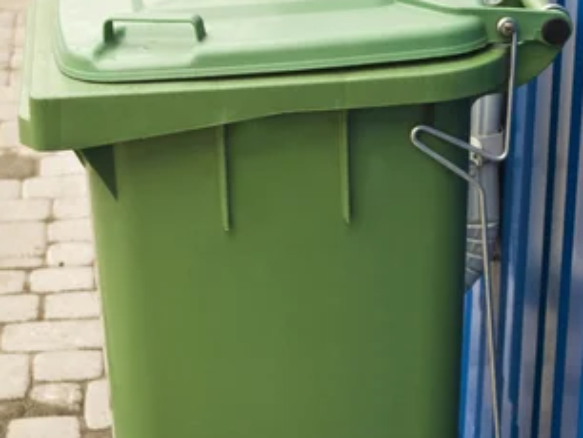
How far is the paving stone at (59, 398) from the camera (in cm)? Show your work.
Opposite edges: (28, 397), (83, 398)
Real span ≈ 19.4 cm
Span in the image = √((83 − 28)² + (398 − 397)²) = 55 px
Focal length ≈ 1620 px
Distance from the camera = focal length × real span / span in the image = 1620 × 19.4 / 55 = 571.4 cm
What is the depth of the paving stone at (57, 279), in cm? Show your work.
Opposite edges: (28, 281), (95, 275)
Real span ≈ 27.2 cm
Span in the image = √((95 − 28)² + (281 − 275)²) = 67 px
Distance from the camera = focal length × real span / span in the image = 1620 × 27.2 / 67 = 657.7 cm
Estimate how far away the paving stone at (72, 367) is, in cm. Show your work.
Opposite edges: (32, 368), (103, 363)
Real span ≈ 26.2 cm
Span in the image = √((103 − 32)² + (368 − 363)²) = 71 px
Distance from the camera = focal length × real span / span in the image = 1620 × 26.2 / 71 = 597.8 cm
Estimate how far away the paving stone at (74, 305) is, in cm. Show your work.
Opposite edges: (44, 306), (98, 304)
Real span ≈ 21.3 cm
Span in the image = √((98 − 44)² + (306 − 304)²) = 54 px
Distance from the camera = focal length × real span / span in the image = 1620 × 21.3 / 54 = 639.0 cm
